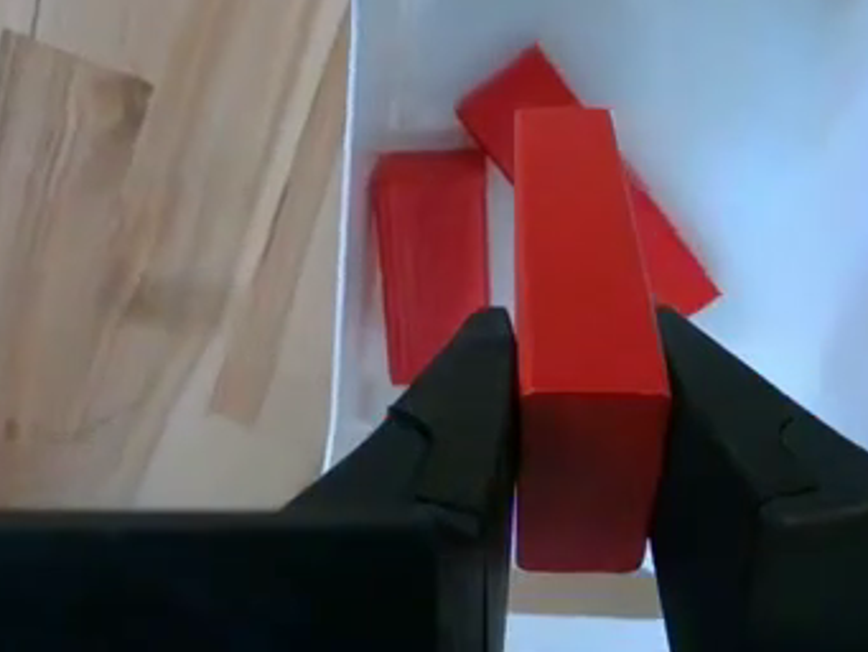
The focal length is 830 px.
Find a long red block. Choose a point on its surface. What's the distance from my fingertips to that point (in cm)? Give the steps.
Where the fingertips would meet: at (575, 353), depth ≈ 11.0 cm
Long red block: at (591, 380), depth ≈ 8.0 cm
Forward = object depth - fingertip depth = 8.0 - 11.0 = -3.0 cm
Right of the fingertips ≈ -0.1 cm
Down from the fingertips ≈ -0.2 cm
Straight-line distance = √(forward² + right² + down²) = √((-3.0)² + (-0.1)² + (-0.2)²) = 3.0 cm
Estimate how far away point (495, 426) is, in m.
0.072
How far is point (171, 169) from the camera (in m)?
0.242
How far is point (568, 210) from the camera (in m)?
0.104
